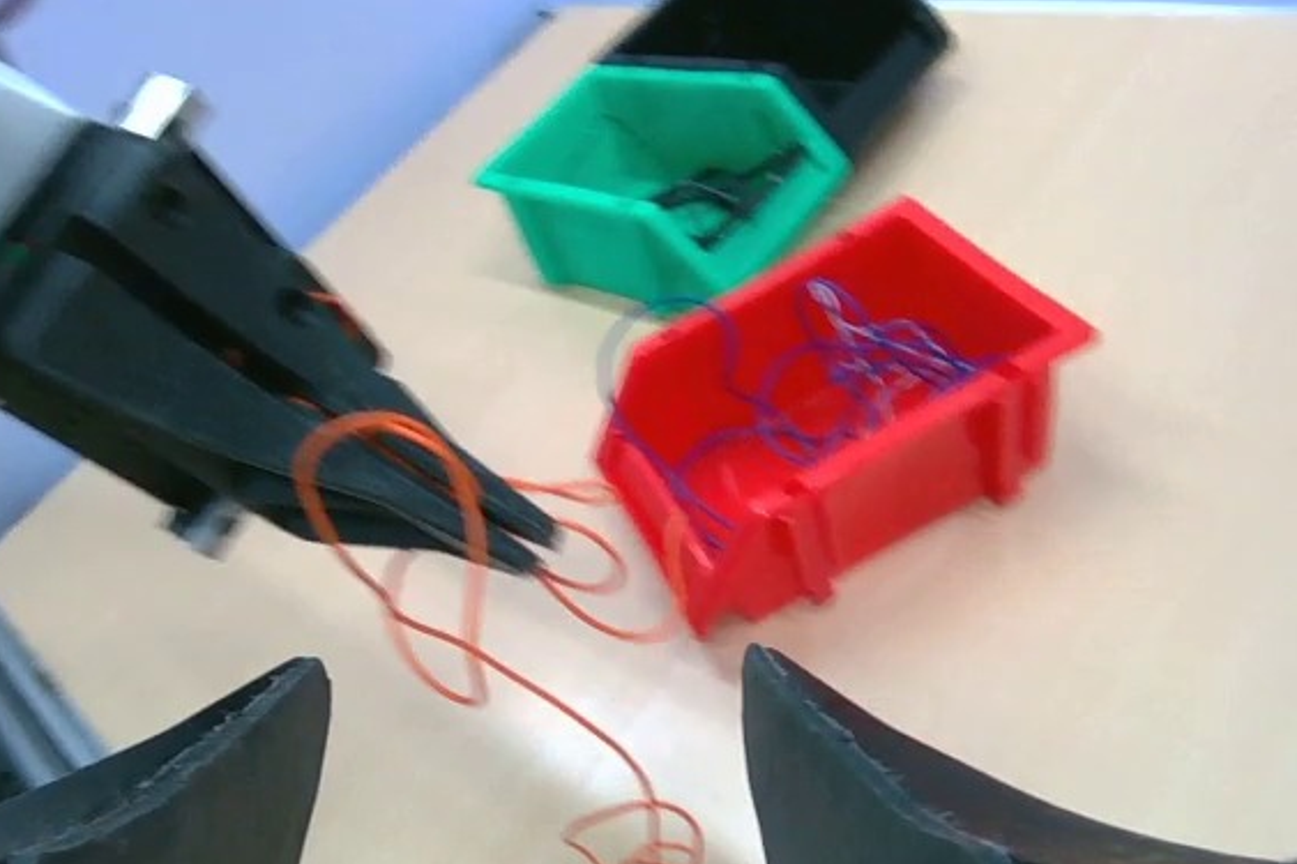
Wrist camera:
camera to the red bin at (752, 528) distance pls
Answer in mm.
Approx. 332 millimetres.
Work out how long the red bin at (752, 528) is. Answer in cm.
Approx. 18.5 centimetres.
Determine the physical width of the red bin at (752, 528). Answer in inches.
Approx. 5.0 inches.
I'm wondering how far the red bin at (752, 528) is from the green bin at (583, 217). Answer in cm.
Approx. 25.7 centimetres.
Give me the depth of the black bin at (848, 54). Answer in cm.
Approx. 59.7 centimetres.
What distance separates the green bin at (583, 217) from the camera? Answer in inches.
Approx. 20.0 inches.
